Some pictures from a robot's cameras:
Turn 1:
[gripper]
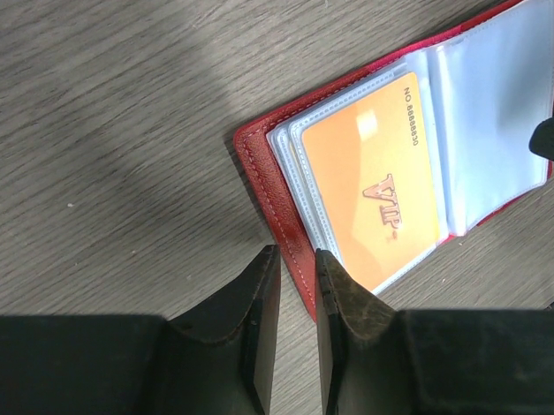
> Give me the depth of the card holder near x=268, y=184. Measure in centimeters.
approx. 14.0 cm
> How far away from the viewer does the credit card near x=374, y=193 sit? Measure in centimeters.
approx. 15.1 cm
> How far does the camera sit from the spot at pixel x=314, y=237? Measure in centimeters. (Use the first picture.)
approx. 15.0 cm
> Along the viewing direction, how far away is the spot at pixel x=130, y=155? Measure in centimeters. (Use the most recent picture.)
approx. 12.5 cm
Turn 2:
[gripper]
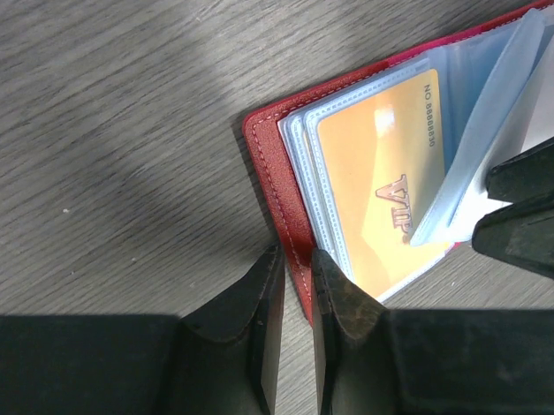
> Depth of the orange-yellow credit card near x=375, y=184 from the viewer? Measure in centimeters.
approx. 14.6 cm
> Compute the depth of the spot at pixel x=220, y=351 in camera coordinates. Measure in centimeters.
approx. 4.4 cm
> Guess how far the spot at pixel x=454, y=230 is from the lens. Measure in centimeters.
approx. 17.4 cm
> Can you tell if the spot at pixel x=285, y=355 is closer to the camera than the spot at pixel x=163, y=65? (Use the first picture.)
no
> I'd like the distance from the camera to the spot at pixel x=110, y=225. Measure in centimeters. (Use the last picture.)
approx. 12.3 cm
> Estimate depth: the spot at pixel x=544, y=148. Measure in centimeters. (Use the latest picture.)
approx. 13.7 cm
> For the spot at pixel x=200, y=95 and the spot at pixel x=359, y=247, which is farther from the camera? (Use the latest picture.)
the spot at pixel x=359, y=247
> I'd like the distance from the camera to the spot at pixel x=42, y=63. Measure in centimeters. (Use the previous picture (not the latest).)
approx. 10.7 cm
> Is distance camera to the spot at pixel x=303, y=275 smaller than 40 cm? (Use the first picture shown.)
yes
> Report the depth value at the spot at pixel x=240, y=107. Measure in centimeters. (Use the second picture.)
approx. 12.4 cm
